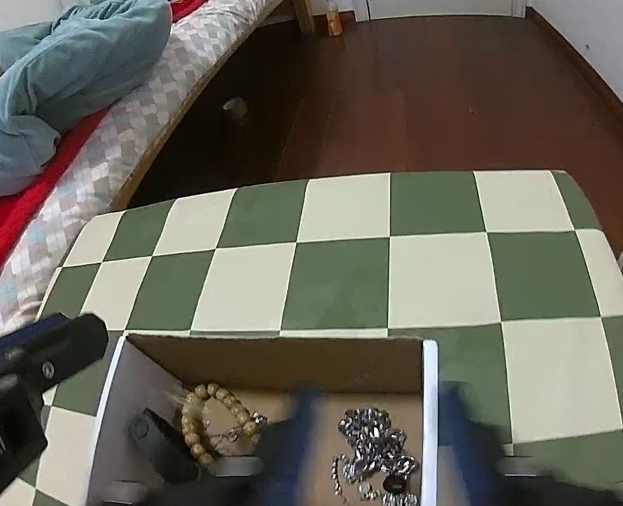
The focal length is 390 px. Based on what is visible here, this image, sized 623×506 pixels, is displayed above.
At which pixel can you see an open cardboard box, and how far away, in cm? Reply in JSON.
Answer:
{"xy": [280, 353], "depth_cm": 20.2}

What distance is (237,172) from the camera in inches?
48.07

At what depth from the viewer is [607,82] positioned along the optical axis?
101.3 centimetres

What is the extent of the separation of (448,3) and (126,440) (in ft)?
7.622

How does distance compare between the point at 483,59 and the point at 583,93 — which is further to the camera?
the point at 483,59

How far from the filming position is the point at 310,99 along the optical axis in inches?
55.99

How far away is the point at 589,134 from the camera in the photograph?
0.986 meters

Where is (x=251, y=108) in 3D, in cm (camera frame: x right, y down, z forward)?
(-25.3, -57.9, 149.1)

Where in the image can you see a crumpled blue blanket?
[26, 108]

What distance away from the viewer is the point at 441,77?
1.347 meters

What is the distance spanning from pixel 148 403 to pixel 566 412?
26.6 centimetres

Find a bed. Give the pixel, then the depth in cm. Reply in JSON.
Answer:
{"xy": [83, 115], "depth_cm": 58.7}

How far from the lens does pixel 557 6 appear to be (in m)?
1.279

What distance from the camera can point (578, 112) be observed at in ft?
3.503

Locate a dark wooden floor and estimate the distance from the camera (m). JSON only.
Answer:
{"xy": [445, 102], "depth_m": 1.225}

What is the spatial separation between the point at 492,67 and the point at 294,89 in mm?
809

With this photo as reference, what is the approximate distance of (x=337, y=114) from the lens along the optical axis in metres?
1.303

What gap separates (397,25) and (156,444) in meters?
2.182

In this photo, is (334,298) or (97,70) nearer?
(334,298)

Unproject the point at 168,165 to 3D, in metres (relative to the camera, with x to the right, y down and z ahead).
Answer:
(-0.539, -0.330, 1.373)

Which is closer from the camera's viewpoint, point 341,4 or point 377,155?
point 377,155
